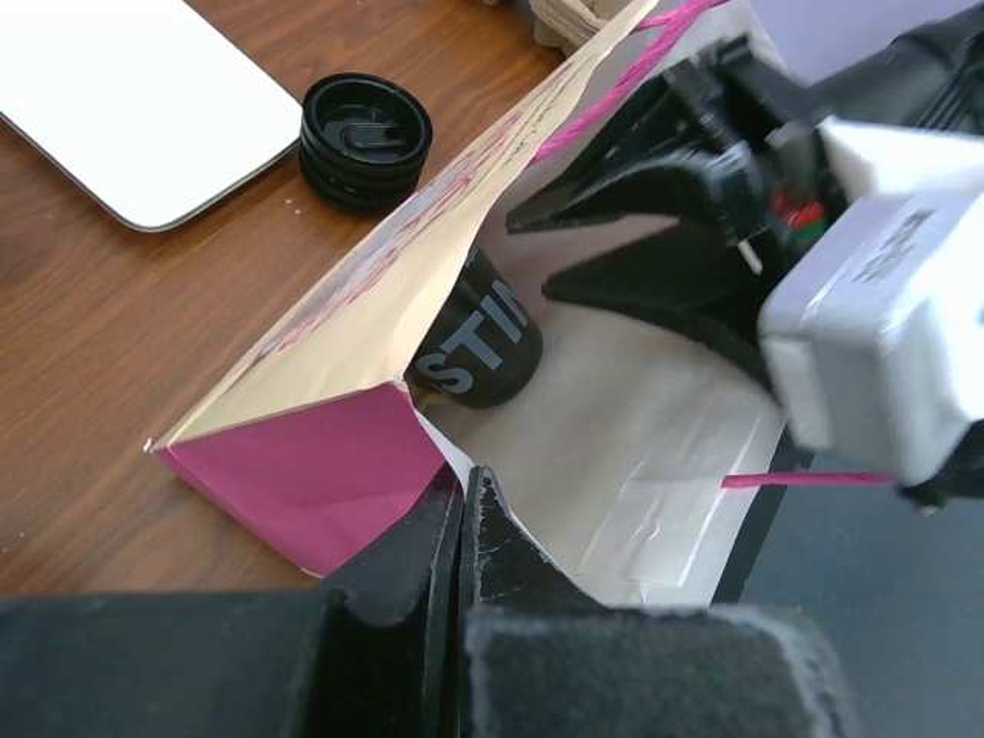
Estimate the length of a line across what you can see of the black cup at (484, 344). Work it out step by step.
Actual size ≈ 7.1 cm
Edges: (455, 400), (512, 293)
Size in pixels = √((512 - 455)² + (400 - 293)²) = 121 px
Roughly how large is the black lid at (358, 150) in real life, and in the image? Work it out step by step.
Actual size ≈ 9.8 cm
Edges: (342, 207), (379, 79)
Size in pixels = √((379 - 342)² + (207 - 79)²) = 133 px
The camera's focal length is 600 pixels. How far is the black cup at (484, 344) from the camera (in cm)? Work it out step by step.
Distance = focal length × actual size / size in pixels = 600 × 7.1 / 121 = 35.2 cm
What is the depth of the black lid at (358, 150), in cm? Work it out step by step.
Distance = focal length × actual size / size in pixels = 600 × 9.8 / 133 = 44.2 cm
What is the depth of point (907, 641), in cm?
46.6
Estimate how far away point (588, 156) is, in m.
0.223
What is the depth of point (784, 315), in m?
0.115
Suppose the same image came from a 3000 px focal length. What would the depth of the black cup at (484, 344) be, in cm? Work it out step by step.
Distance = focal length × actual size / size in pixels = 3000 × 7.1 / 121 = 176.0 cm
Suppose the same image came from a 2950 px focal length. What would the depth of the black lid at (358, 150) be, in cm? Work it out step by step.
Distance = focal length × actual size / size in pixels = 2950 × 9.8 / 133 = 217.4 cm
